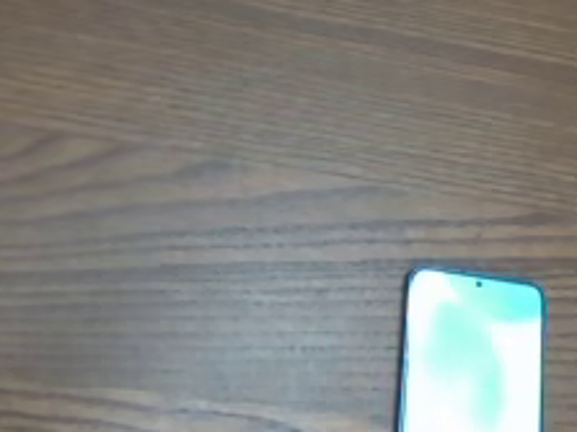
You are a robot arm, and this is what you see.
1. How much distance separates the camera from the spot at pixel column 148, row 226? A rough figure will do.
From the viewpoint of this photo, the spot at pixel column 148, row 226 is 419 millimeters away.
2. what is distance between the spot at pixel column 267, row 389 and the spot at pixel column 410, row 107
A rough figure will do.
The 3D distance between the spot at pixel column 267, row 389 and the spot at pixel column 410, row 107 comes to 174 millimeters.
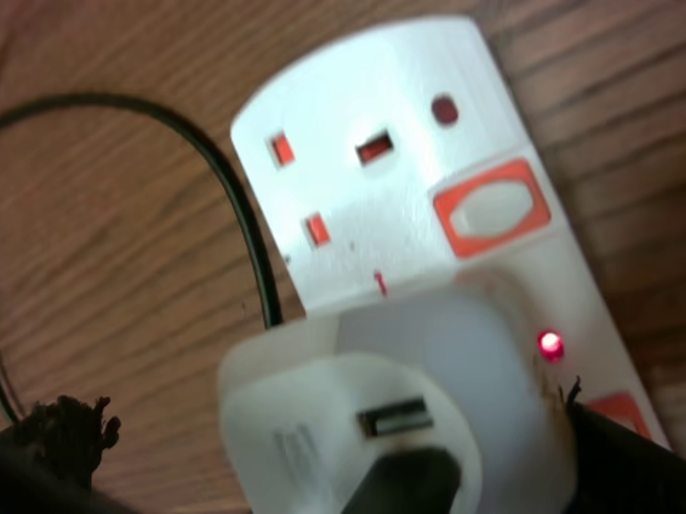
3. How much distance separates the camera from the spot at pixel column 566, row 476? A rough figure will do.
From the viewpoint of this photo, the spot at pixel column 566, row 476 is 79 millimeters away.
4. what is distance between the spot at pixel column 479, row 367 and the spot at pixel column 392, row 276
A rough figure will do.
The 3D distance between the spot at pixel column 479, row 367 and the spot at pixel column 392, row 276 comes to 39 millimeters.
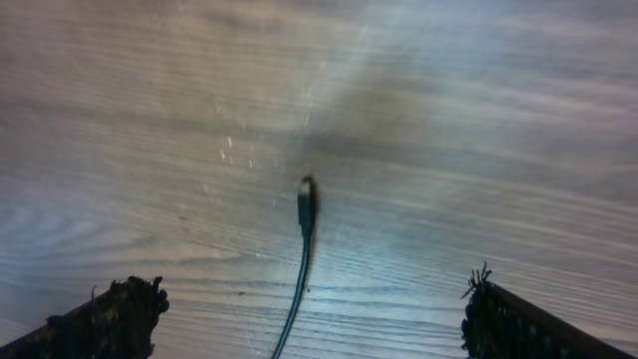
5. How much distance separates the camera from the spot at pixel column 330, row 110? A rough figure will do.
From the viewpoint of this photo, the spot at pixel column 330, row 110 is 193 millimeters away.
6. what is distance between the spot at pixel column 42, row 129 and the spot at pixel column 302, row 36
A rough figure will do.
The 3D distance between the spot at pixel column 42, row 129 and the spot at pixel column 302, row 36 comes to 218 millimeters.
